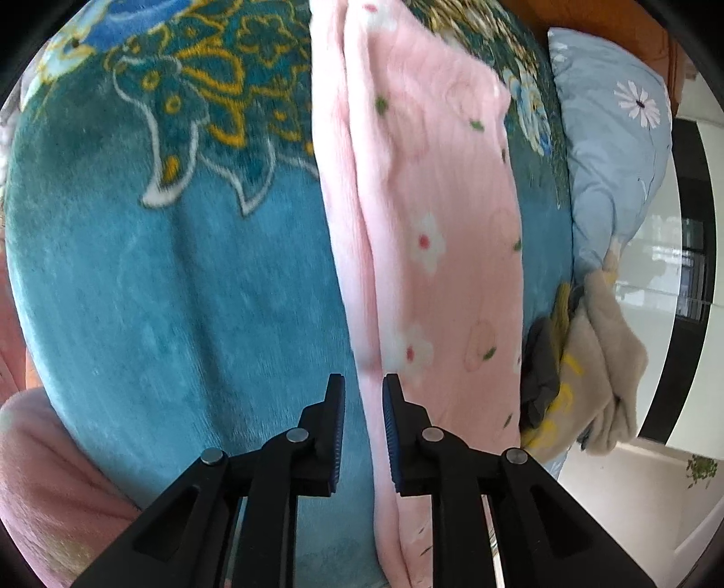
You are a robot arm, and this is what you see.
**Tell me the distance from the viewpoint to the spot at [196, 255].**
About 9.7 centimeters from the camera.

**Tell me the distance from the viewpoint to the spot at [179, 228].**
About 9.1 centimeters from the camera.

**Tell me the distance from the viewpoint to the spot at [466, 199].**
About 15.8 centimeters from the camera.

**Tell me the distance from the viewpoint to the spot at [222, 272].**
About 10.5 centimeters from the camera.

**Tell me the distance from the viewpoint to the spot at [436, 331].**
About 15.3 centimeters from the camera.

**Tell me the distance from the viewpoint to the spot at [507, 461].**
About 6.2 centimeters from the camera.

**Where along the depth axis is the spot at [270, 277], counting from the camera?**
Its depth is about 11.9 centimeters.

